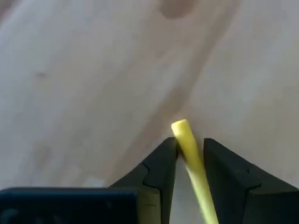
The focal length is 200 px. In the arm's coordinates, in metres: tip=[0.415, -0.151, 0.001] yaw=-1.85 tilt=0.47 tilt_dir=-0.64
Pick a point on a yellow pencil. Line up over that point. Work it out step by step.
Yellow pencil: at (184, 134)
Going straight down, the gripper lands at: (192, 148)
Gap right in the image ~ -0.006 m
Gap up in the image ~ 0.008 m
Image right, in the arm's axes = (cos(yaw), sin(yaw)) = (cos(-1.85), sin(-1.85)) = (-0.276, -0.961)
Image up, in the arm's axes = (-sin(yaw), cos(yaw)) = (0.961, -0.276)
Move = gap right * image right + gap up * image up = -0.006 * (-0.276, -0.961) + 0.008 * (0.961, -0.276) = (0.009, 0.004) m
Target = tip + move = (0.415, -0.151) + (0.009, 0.004) = (0.424, -0.147) m
Distance to move = sqrt(0.009**2 + 0.004**2) = 0.010 m
Lined up before moving (within 0.02 m)? 0.010 < 0.02, so yes
